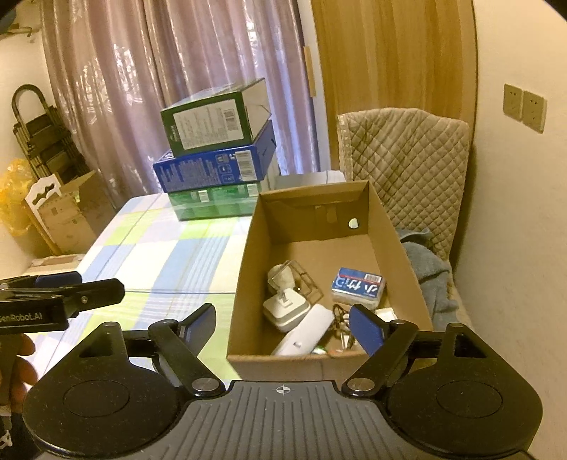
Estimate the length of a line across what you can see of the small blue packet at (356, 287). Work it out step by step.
Real size ≈ 8.2 cm
Edge pixels: (332, 283), (382, 293)
Apparent size = √((382 − 332)² + (293 − 283)²) = 51 px
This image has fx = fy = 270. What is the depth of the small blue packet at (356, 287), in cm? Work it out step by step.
Distance from the camera = focal length × real size ÷ apparent size = 270 × 8.2 ÷ 51 = 43.4 cm
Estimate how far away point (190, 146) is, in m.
0.56
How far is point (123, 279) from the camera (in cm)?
56.2
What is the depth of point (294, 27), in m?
1.05
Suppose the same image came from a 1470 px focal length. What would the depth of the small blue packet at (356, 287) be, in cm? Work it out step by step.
Distance from the camera = focal length × real size ÷ apparent size = 1470 × 8.2 ÷ 51 = 236.4 cm
